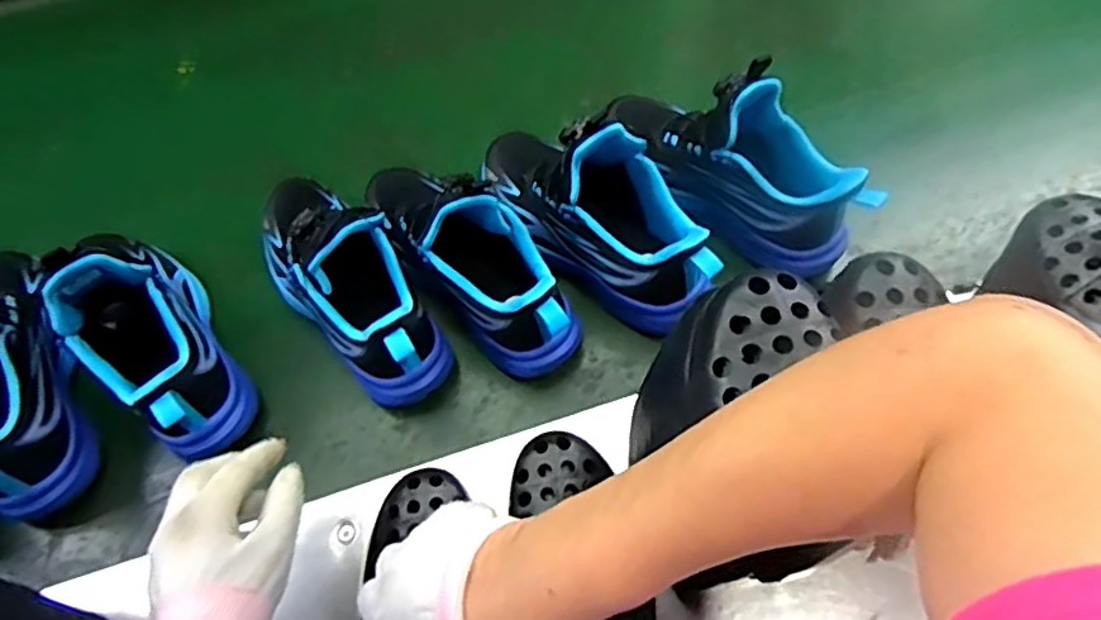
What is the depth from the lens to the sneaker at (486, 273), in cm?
58.7
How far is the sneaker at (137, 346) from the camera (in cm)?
56.3
